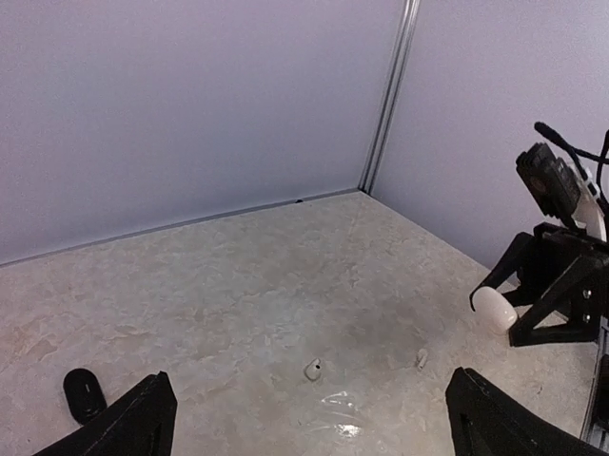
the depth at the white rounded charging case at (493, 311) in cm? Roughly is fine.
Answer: about 20cm
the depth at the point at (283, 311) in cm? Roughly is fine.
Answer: about 45cm
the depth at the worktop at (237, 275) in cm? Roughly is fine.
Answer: about 50cm
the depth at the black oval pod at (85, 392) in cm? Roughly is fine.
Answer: about 25cm
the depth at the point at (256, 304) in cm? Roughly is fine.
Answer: about 45cm
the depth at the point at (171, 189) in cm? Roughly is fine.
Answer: about 58cm
